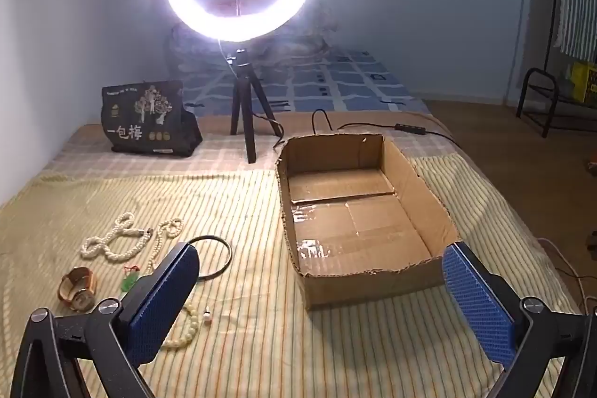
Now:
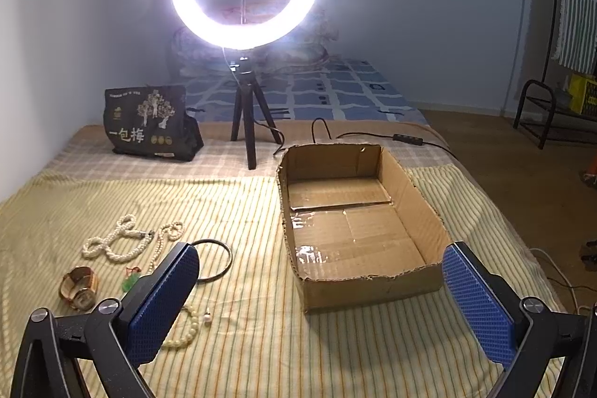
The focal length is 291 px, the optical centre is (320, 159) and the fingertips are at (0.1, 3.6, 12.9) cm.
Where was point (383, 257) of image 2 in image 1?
[388, 250]
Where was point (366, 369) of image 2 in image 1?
[371, 368]
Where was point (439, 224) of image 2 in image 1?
[445, 215]
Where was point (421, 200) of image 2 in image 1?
[425, 190]
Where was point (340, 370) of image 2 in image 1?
[344, 369]
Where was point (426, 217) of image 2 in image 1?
[431, 207]
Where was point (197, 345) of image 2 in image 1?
[197, 345]
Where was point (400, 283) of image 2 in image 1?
[406, 277]
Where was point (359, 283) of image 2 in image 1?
[362, 278]
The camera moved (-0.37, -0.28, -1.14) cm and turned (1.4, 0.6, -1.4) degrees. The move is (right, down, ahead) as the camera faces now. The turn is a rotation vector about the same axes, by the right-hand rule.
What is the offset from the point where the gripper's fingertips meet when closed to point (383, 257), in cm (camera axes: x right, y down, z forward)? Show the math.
In image 1: (388, 250)
Lens distortion: small
Without the rotation = (388, 250) rotated by (-1.4, -0.6, 1.4) degrees = (383, 259)
Disparity in y = 259 - 257 = 2 px, too small to triangulate
Depth by eye ~ 33.6 cm
Right of the camera ~ 7.7 cm
Down from the camera ~ 12.0 cm
From the fingertips = (right, down, depth) - fingertips = (7.7, 12.0, 33.6) - (0.1, 3.6, 12.9) = (7.6, 8.4, 20.7) cm
Between the fingers? no
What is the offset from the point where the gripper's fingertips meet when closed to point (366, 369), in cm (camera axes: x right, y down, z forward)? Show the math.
In image 1: (371, 368)
Lens distortion: too large to triangulate
Depth by eye ~ 21.5 cm
Right of the camera ~ 4.2 cm
Down from the camera ~ 19.5 cm
From the fingertips = (right, down, depth) - fingertips = (4.2, 19.5, 21.5) - (0.1, 3.6, 12.9) = (4.1, 15.9, 8.6) cm
Between the fingers? no
